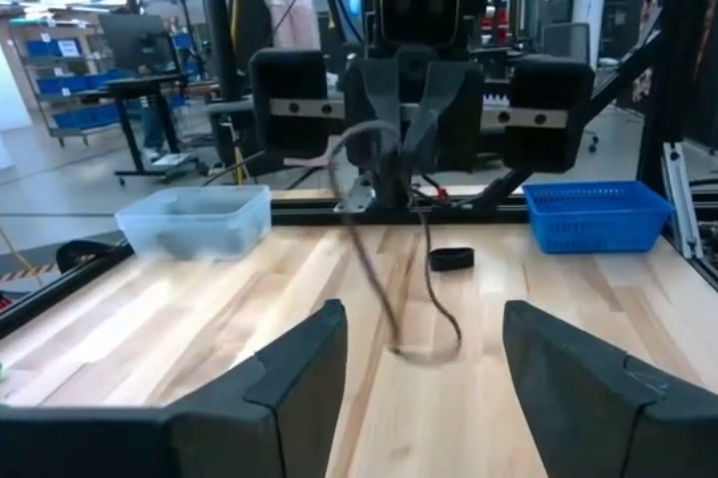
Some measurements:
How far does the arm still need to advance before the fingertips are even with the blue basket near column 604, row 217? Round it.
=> 37 centimetres.
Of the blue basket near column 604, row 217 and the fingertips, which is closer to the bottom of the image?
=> The fingertips.
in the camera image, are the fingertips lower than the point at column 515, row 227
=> Yes.
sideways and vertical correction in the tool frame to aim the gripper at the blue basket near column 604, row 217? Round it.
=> Right: 23 centimetres, down: 8 centimetres.
